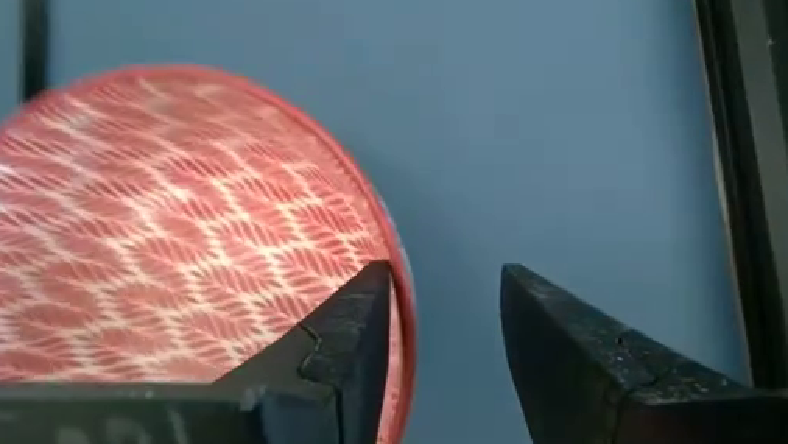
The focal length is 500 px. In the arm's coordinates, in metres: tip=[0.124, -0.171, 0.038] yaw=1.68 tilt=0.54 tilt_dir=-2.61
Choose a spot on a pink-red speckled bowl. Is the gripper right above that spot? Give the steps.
Pink-red speckled bowl: pixel (145, 240)
Spot straight below the gripper: (471, 275)
Error right in the image ≈ -0.097 m
Error up in the image ≈ 0.010 m
Image right, in the arm's axes = (cos(yaw), sin(yaw)) = (cos(1.68), sin(1.68)) = (-0.109, 0.994)
Image up, in the arm's axes = (-sin(yaw), cos(yaw)) = (-0.994, -0.109)
Move = error right × image right + error up × image up = -0.097 × (-0.109, 0.994) + 0.010 × (-0.994, -0.109) = (0.001, -0.098) m
New position = tip + move = (0.124, -0.171) + (0.001, -0.098) = (0.125, -0.269) m
Length of the move = √(0.001² + (-0.098)²) = 0.098 m
Lined up (within 0.02 m)? 0.098 ≥ 0.02, so no
